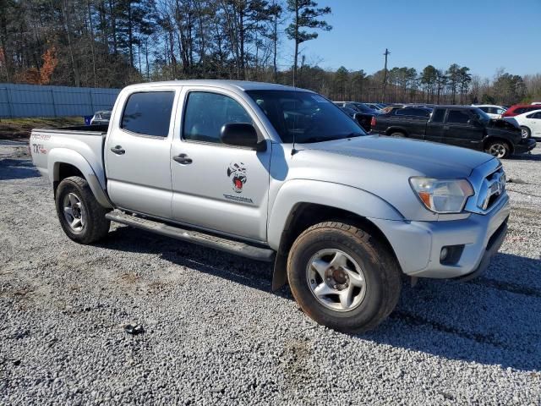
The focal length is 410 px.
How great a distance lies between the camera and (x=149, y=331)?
10.7 ft

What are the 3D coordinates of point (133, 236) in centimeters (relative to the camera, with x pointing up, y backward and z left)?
(-45, -559, 185)

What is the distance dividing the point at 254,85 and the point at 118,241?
2.79 meters

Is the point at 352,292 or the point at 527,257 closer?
the point at 352,292

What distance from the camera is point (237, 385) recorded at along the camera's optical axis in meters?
2.64

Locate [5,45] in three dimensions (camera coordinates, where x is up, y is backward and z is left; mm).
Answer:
(15725, -41281, 26432)

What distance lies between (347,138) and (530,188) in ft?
22.8

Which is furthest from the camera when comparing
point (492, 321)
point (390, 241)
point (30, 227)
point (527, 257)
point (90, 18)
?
point (90, 18)

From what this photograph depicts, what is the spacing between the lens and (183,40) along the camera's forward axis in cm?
3622

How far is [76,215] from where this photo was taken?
523 centimetres

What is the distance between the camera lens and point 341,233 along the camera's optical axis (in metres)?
3.08

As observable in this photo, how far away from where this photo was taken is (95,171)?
4742mm

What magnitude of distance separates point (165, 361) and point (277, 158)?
5.71 feet

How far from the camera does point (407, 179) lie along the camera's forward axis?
2.86m

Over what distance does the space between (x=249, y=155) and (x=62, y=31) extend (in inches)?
1971

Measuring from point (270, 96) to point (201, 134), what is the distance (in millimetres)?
757

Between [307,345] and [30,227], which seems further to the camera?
[30,227]

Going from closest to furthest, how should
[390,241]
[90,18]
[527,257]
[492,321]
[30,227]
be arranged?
[390,241] → [492,321] → [527,257] → [30,227] → [90,18]

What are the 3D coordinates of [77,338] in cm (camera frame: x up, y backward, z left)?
(-103, -316, 147)

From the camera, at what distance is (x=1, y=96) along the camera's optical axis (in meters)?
27.0

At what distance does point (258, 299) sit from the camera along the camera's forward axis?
149 inches

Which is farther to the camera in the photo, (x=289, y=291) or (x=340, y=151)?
(x=289, y=291)

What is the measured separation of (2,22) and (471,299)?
48.8 m
